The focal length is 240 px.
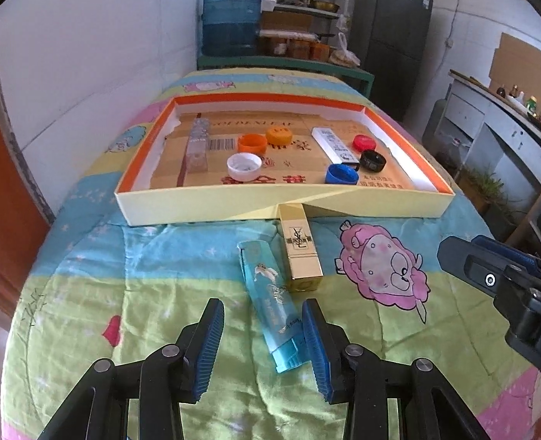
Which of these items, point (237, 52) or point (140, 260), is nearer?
point (140, 260)

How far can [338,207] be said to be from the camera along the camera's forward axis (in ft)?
0.587

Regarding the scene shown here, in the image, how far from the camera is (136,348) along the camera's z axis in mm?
102

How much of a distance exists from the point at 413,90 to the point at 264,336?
2527mm

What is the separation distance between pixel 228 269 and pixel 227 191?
50 millimetres

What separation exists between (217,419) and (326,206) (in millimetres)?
156

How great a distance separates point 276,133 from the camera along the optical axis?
0.825 feet

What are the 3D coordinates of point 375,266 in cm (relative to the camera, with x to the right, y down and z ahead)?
(7.6, 3.2, 15.7)

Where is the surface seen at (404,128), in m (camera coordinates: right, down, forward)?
(1.327, -0.938, 1.975)

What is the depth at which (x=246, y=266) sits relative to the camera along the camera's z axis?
0.138m

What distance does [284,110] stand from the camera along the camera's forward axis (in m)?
0.336

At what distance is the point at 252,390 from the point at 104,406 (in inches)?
3.07

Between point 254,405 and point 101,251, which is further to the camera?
point 101,251

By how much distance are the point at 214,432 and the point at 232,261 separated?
10.3 centimetres

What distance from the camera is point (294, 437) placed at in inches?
3.11

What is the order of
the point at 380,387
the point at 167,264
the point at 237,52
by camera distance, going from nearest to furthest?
the point at 380,387 → the point at 167,264 → the point at 237,52

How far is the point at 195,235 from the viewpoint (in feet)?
0.525

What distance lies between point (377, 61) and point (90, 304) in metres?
2.290

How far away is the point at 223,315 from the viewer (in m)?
0.111

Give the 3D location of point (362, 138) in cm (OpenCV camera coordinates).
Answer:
(11.6, -10.6, 27.6)

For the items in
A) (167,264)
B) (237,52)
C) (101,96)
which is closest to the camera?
(167,264)

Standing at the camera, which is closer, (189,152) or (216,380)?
(216,380)

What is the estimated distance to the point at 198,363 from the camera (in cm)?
6.7
